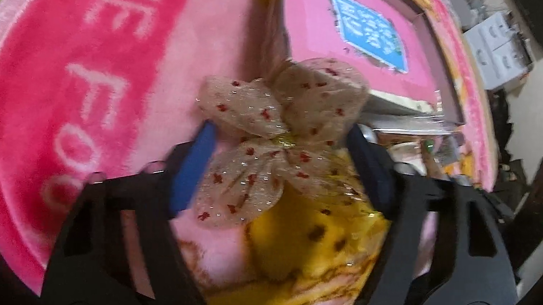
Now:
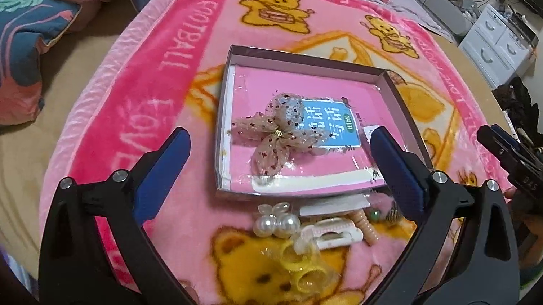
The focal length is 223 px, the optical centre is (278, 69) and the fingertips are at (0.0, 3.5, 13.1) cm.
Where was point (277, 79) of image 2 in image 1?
out of view
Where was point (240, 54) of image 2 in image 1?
out of view
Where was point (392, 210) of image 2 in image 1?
[443, 147]
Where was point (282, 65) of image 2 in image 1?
out of view
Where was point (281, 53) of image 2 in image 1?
out of view
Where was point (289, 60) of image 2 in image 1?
out of view
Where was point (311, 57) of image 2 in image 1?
out of view
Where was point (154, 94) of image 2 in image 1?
out of view
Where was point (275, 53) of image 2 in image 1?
out of view
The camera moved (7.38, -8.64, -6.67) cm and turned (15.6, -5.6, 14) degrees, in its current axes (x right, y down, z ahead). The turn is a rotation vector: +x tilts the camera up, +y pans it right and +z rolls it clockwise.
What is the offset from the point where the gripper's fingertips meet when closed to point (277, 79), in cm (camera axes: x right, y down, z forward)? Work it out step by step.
In image 1: out of view, so can't triangulate
Depth by eye ≈ 36.6 cm
Right of the camera ≈ -0.1 cm
Down from the camera ≈ 1.5 cm
Offset = (right, down, depth) − fingertips = (-0.1, 1.5, 36.6) − (0.0, 3.5, 13.1) = (-0.1, -2.0, 23.5) cm
Between the fingers? no
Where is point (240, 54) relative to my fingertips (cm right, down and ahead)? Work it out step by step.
In image 1: out of view, so can't triangulate
Depth by eye ≈ 35.5 cm
Right of the camera ≈ -6.2 cm
Down from the camera ≈ -2.4 cm
Offset = (right, down, depth) − fingertips = (-6.2, -2.4, 35.5) − (0.0, 3.5, 13.1) = (-6.2, -5.9, 22.4) cm
Between the fingers? no
